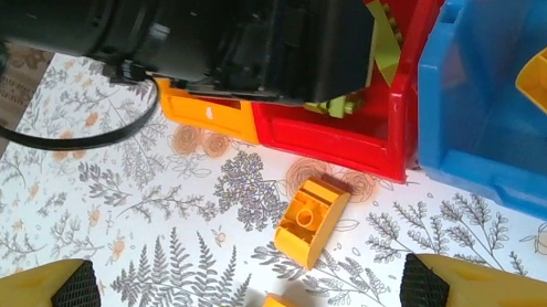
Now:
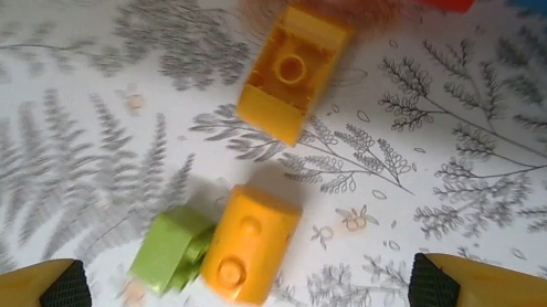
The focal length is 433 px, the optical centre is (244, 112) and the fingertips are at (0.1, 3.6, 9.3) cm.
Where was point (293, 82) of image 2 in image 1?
[306, 226]
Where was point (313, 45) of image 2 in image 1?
[317, 203]
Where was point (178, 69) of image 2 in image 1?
[247, 217]
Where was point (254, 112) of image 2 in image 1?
[284, 245]
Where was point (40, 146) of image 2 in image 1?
[163, 264]
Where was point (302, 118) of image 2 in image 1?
[309, 249]
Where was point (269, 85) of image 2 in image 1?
[292, 227]
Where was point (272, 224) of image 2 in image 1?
out of view
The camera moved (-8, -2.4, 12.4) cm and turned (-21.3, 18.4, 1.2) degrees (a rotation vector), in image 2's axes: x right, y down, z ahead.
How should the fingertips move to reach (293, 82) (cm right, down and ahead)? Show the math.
Match in image 1: (306, 226)
Lens distortion: small
With the camera's turn undone = (306, 226) rotated by (21.3, -18.4, -1.2) degrees = (165, 61)
Shift in x = 165 - 293 = -128 px
Pixels from centre = 165 - 244 = -79 px
Depth = (focal length * move right - pixels from centre * move ahead) / shift = (433 * (-8) - (-79) * 12.4) / (-128) = (-3464 - (-979.6)) / (-128) = -2484.4 / (-128) = 19.4 cm
Right of the camera = (x - centre x) * depth / focal length = (293 - 244) * 19.4 / 433 = 2.2 cm
Down from the camera = (y - centre y) * depth / focal length = (82 - 112) * 19.4 / 433 = -1.3 cm
From the fingertips = (right, down, depth) - fingertips = (2.2, -1.3, 19.4) - (0.1, 3.6, 9.3) = (2.1, -4.9, 10.1) cm
Would closing now pinch that exact spot? no
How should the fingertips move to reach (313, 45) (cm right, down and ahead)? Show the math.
Match in image 1: (317, 203)
Lens distortion: small
With the camera's turn undone = (317, 203) rotated by (21.3, -18.4, -1.2) degrees = (175, 39)
Shift in x = 175 - 313 = -138 px
Pixels from centre = 175 - 244 = -69 px
Depth = (focal length * move right - pixels from centre * move ahead) / shift = (433 * (-8) - (-69) * 12.4) / (-138) = (-3464 - (-855.6)) / (-138) = -2608.4 / (-138) = 18.9 cm
Right of the camera = (x - centre x) * depth / focal length = (313 - 244) * 18.9 / 433 = 3.0 cm
Down from the camera = (y - centre y) * depth / focal length = (45 - 112) * 18.9 / 433 = -2.9 cm
From the fingertips = (right, down, depth) - fingertips = (3.0, -2.9, 18.9) - (0.1, 3.6, 9.3) = (2.9, -6.5, 9.6) cm
Would closing now pinch that exact spot? no
